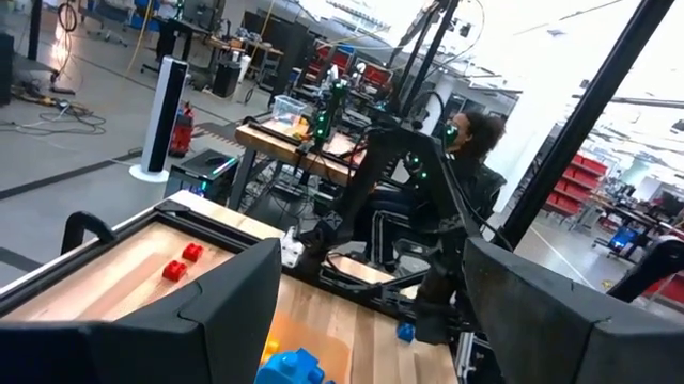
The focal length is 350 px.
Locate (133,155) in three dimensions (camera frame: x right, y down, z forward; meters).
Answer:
(-1.896, -0.360, 3.092)

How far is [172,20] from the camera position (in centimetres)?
484.6

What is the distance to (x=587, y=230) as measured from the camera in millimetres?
5348

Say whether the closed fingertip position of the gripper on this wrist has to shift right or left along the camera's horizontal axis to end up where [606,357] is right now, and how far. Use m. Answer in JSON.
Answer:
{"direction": "right", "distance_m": 0.033}

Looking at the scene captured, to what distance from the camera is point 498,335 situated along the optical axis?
0.286 ft

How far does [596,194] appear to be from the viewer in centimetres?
507.4

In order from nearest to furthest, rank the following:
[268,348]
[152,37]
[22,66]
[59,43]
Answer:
[268,348], [22,66], [59,43], [152,37]

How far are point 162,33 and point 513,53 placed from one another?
16.595 ft

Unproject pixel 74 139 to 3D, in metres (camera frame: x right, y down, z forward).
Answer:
(-2.308, -0.480, 2.933)

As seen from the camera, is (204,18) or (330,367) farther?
(204,18)

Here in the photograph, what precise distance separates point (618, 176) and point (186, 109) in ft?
19.20

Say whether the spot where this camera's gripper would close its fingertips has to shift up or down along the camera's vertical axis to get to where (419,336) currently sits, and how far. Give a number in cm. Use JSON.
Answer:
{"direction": "down", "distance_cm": 23.6}

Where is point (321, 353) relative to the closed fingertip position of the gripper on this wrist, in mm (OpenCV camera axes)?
(-48, 244, 462)

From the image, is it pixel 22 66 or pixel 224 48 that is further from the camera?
pixel 224 48

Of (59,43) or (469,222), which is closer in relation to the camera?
(469,222)

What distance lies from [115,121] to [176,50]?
2.25 meters

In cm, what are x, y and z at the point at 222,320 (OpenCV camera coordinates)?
(-2.3, 2.4, 6.5)

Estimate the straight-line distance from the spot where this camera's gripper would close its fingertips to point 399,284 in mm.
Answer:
709

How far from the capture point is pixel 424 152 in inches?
24.65

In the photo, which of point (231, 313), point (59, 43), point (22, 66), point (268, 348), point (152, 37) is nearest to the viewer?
point (231, 313)

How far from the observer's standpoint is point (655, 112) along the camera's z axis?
4562 millimetres

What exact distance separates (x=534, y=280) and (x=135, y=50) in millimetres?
6460

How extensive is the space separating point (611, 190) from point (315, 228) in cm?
586.0

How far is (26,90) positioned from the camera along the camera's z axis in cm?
331.9

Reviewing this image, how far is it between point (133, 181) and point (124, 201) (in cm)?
31.2

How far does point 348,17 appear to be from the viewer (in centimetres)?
470.1

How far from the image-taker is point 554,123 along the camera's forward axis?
3868mm
